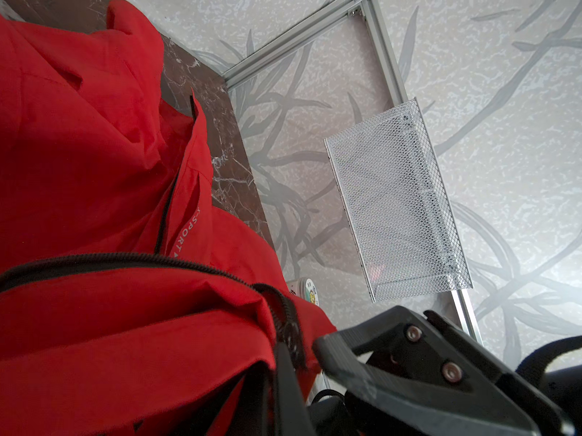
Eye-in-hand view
**Which one is closer up, the spot at (196, 254) or the spot at (302, 51)?**
The spot at (196, 254).

**Depth of the spot at (397, 314) from the viewer?**
Approximately 0.136 meters.

**Which is further into the scene, the spot at (506, 275) or the spot at (376, 381)?**
The spot at (506, 275).

**Tell me the distance from the camera to the spot at (341, 266).**
Approximately 0.663 meters.

